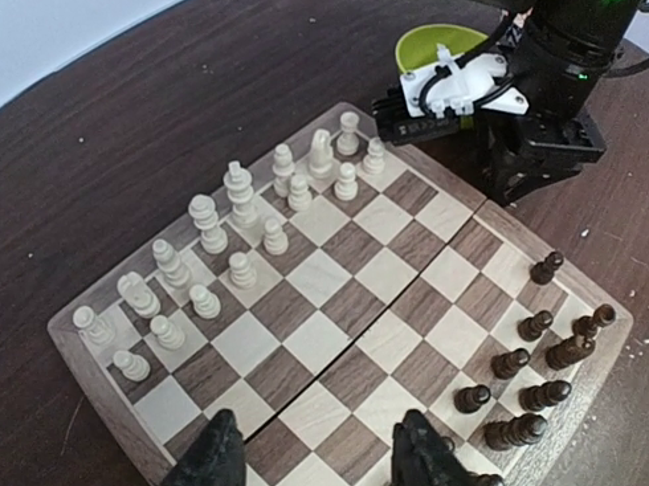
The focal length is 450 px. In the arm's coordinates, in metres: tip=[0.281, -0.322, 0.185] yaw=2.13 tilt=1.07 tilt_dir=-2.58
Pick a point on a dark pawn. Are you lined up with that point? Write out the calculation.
Dark pawn: pixel (542, 273)
Spot straight below the gripper: (319, 464)
Gap right in the image ≈ 0.145 m
Gap up in the image ≈ 0.107 m
Image right, in the arm's axes = (cos(yaw), sin(yaw)) = (cos(2.13), sin(2.13)) = (-0.531, 0.848)
Image up, in the arm's axes = (-sin(yaw), cos(yaw)) = (-0.848, -0.531)
Move = gap right × image right + gap up × image up = 0.145 × (-0.531, 0.848) + 0.107 × (-0.848, -0.531) = (-0.168, 0.066) m
New position = tip + move = (0.281, -0.322) + (-0.168, 0.066) = (0.113, -0.256) m
Distance to move = √((-0.168)² + 0.066²) = 0.180 m
Lined up (within 0.02 m)? 0.180 ≥ 0.02, so no
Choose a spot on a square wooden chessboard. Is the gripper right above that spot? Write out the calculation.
Square wooden chessboard: pixel (400, 286)
Spot straight below the gripper: (319, 464)
Gap right in the image ≈ 0.050 m
Gap up in the image ≈ 0.106 m
Image right, in the arm's axes = (cos(yaw), sin(yaw)) = (cos(2.13), sin(2.13)) = (-0.531, 0.848)
Image up, in the arm's axes = (-sin(yaw), cos(yaw)) = (-0.848, -0.531)
Move = gap right × image right + gap up × image up = 0.050 × (-0.531, 0.848) + 0.106 × (-0.848, -0.531) = (-0.116, -0.014) m
New position = tip + move = (0.281, -0.322) + (-0.116, -0.014) = (0.165, -0.336) m
Distance to move = √((-0.116)² + (-0.014)²) = 0.117 m
Lined up (within 0.02 m)? 0.117 ≥ 0.02, so no
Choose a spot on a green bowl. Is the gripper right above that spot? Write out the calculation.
Green bowl: pixel (417, 44)
Spot straight below the gripper: (319, 464)
Gap right in the image ≈ 0.095 m
Gap up in the image ≈ 0.353 m
Image right, in the arm's axes = (cos(yaw), sin(yaw)) = (cos(2.13), sin(2.13)) = (-0.531, 0.848)
Image up, in the arm's axes = (-sin(yaw), cos(yaw)) = (-0.848, -0.531)
Move = gap right × image right + gap up × image up = 0.095 × (-0.531, 0.848) + 0.353 × (-0.848, -0.531) = (-0.350, -0.107) m
New position = tip + move = (0.281, -0.322) + (-0.350, -0.107) = (-0.069, -0.429) m
Distance to move = √((-0.350)² + (-0.107)²) = 0.366 m
Lined up (within 0.02 m)? 0.366 ≥ 0.02, so no
